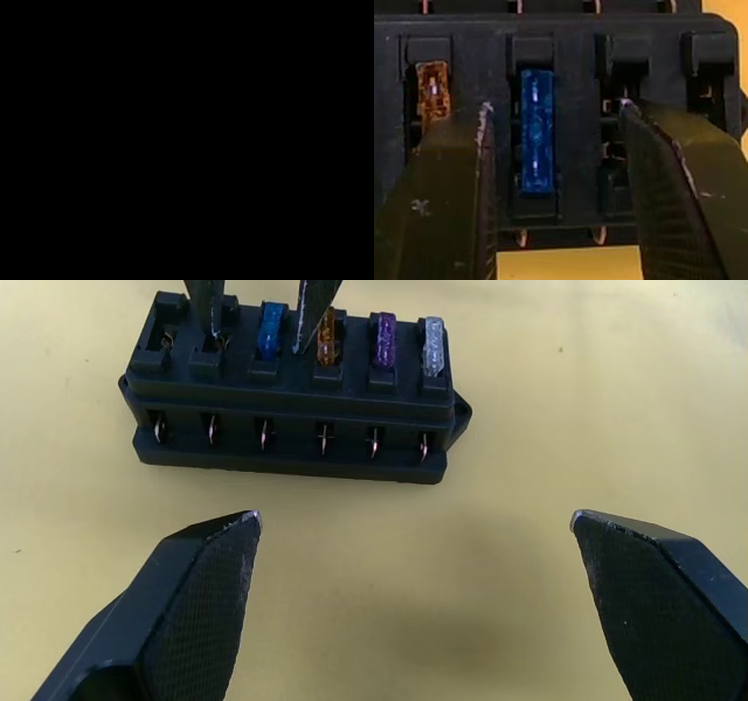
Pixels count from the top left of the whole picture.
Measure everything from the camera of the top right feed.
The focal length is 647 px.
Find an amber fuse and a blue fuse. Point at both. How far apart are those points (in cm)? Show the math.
Amber fuse: at (430, 91), depth ≈ 11.0 cm
Blue fuse: at (536, 131), depth ≈ 11.1 cm
Difference across the image ≈ 1.9 cm
Depth difference = 11.1 − 11.0 = 0.1 cm
Distance = √(difference across the image² + depth difference²) = √(1.9² + 0.1²) = 1.9 cm
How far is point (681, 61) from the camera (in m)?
0.115
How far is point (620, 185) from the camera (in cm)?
11.4
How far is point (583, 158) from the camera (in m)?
0.114
